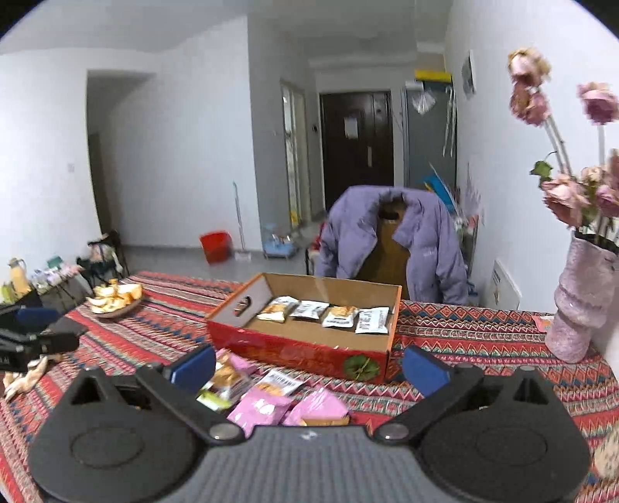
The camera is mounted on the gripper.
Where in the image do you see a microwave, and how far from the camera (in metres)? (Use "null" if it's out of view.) null
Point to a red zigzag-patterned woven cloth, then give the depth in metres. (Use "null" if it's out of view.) (464, 341), 0.50 metres
